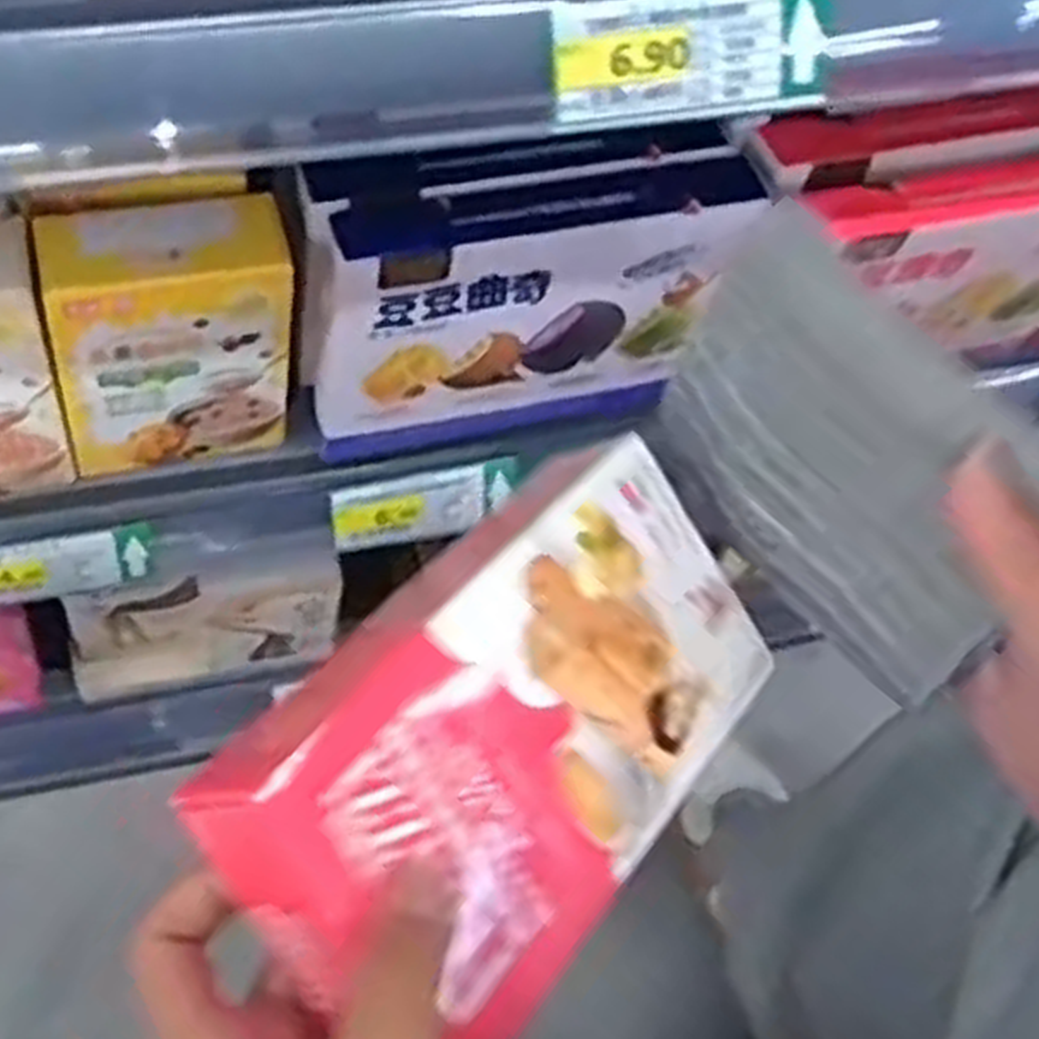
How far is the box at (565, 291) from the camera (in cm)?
54.3
